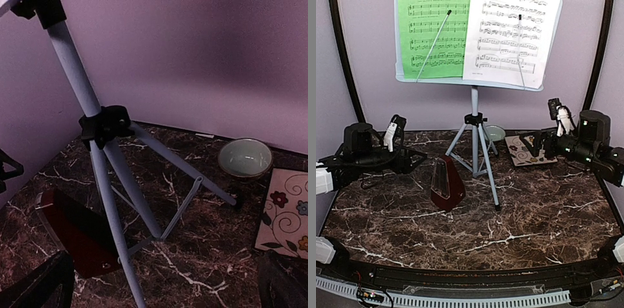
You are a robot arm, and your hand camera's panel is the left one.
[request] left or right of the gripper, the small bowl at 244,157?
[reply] right
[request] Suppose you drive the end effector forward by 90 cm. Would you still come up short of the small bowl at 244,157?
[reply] No
